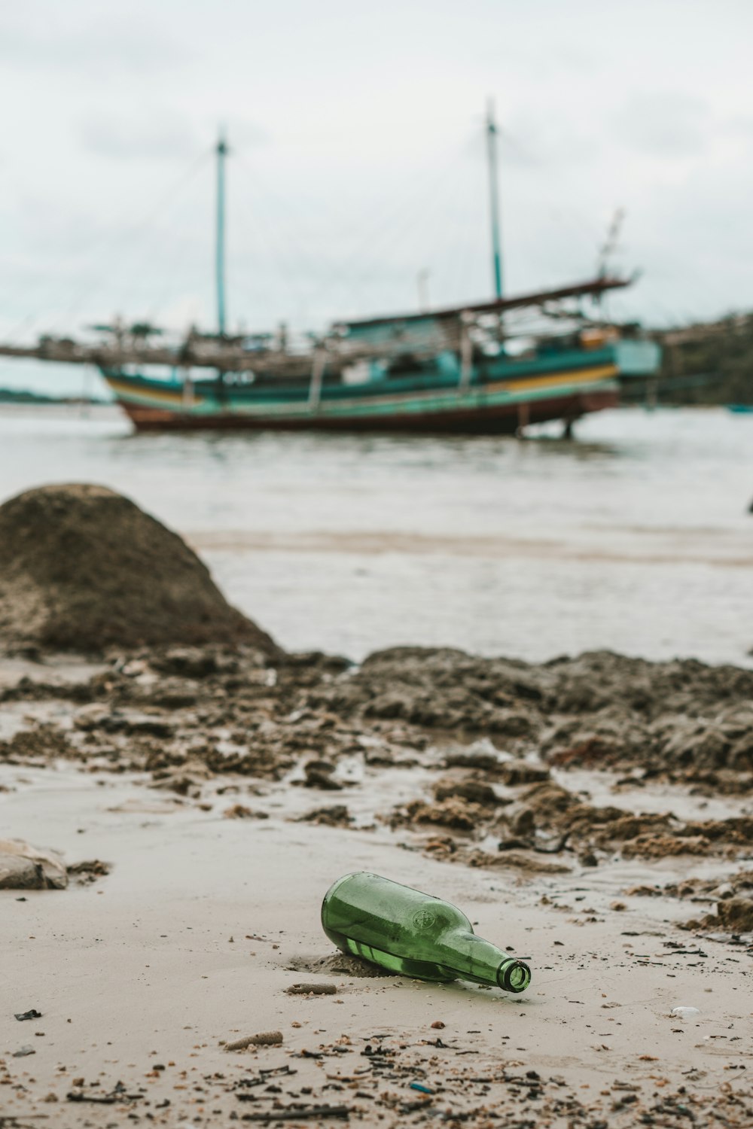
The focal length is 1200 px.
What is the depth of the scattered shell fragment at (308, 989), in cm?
201.6
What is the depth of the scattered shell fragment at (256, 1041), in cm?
176.8
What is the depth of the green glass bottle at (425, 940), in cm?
213.9
